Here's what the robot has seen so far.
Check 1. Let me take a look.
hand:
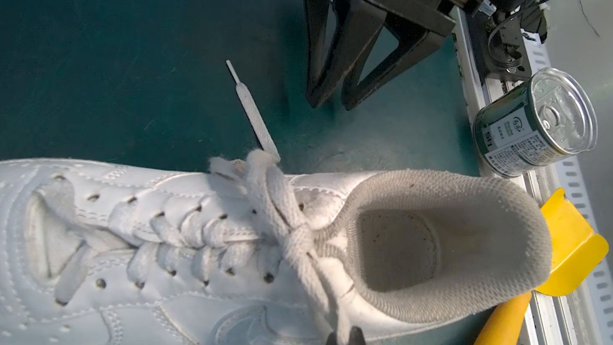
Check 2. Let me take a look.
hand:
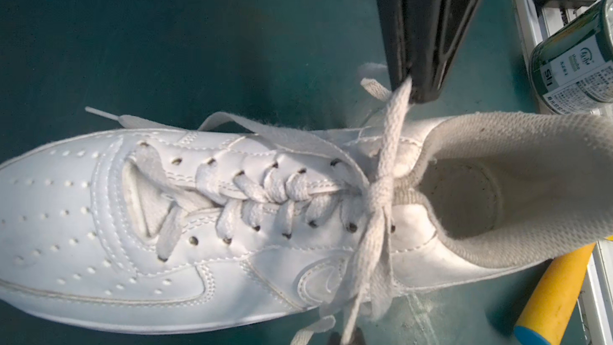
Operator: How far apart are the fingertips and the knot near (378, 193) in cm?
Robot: ~4.8 cm
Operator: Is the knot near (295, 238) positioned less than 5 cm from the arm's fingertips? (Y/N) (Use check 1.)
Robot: Y
